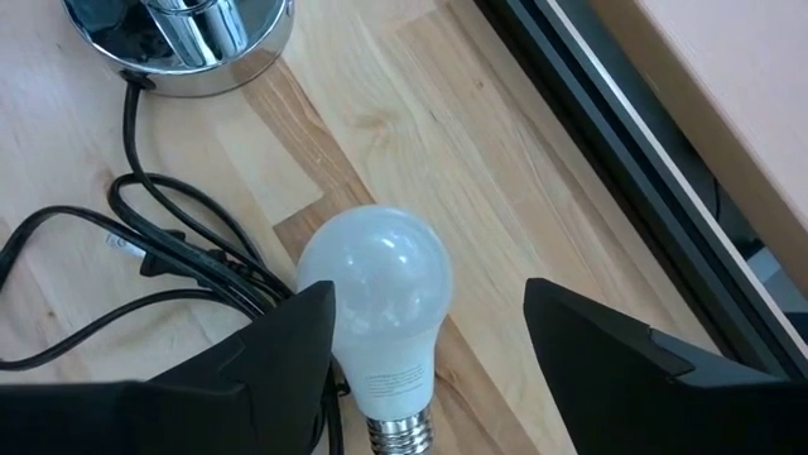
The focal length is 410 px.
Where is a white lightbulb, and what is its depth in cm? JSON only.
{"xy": [375, 301], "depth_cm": 13.5}
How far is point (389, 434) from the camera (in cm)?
15.0
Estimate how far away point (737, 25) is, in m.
0.227
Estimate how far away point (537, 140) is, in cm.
20.6
